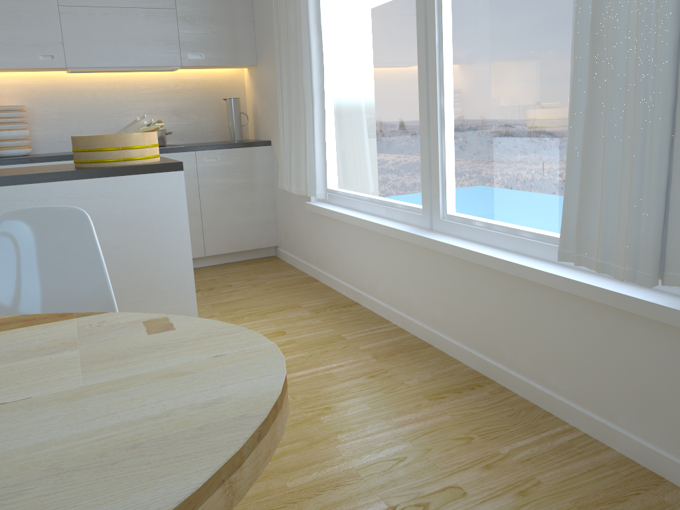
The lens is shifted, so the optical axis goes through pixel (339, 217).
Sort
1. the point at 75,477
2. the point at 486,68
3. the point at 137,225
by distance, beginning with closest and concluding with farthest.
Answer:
1. the point at 75,477
2. the point at 486,68
3. the point at 137,225

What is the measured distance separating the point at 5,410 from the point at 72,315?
0.43 metres

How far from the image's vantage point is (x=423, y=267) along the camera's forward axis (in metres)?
2.84

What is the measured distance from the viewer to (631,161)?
158 cm

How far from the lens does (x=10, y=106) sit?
4117 mm

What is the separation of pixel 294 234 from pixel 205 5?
6.16 feet

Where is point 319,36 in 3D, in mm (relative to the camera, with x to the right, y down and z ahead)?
(-121, -1089, 3522)

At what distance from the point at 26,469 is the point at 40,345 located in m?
0.44

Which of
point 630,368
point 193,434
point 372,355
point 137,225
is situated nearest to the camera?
point 193,434

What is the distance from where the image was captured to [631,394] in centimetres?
183

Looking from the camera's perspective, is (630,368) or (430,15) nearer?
(630,368)

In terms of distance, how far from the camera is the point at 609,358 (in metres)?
1.89

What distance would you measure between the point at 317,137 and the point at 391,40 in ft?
2.72

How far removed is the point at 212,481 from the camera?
0.66 m

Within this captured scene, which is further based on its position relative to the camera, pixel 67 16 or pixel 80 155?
pixel 67 16

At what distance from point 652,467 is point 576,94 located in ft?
3.79

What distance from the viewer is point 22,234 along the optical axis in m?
1.70

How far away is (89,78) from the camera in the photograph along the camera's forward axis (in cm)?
456

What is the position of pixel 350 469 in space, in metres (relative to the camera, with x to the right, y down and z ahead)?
(0.03, 0.80, 1.88)

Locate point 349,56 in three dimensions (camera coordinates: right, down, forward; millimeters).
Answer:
(57, -950, 3464)

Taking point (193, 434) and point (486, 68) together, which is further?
point (486, 68)

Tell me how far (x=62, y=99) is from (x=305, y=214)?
2.10 meters

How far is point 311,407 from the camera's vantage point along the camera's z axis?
90.2 inches
